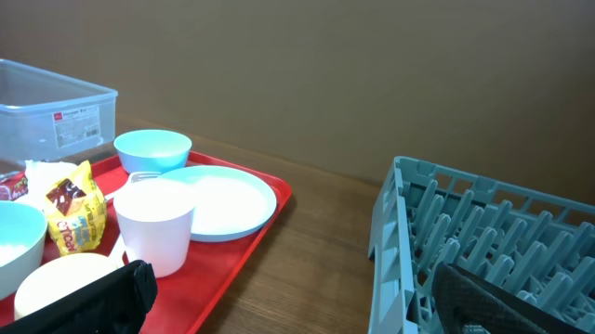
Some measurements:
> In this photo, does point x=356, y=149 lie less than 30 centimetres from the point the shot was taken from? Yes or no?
No.
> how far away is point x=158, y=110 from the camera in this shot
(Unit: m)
Roughly 0.702 metres.
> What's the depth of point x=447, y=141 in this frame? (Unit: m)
Roughly 0.554 metres.
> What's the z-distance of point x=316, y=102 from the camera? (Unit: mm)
Roughly 594 millimetres.
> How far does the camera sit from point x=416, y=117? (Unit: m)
Roughly 0.554 metres.
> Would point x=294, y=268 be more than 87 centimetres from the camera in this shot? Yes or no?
No.
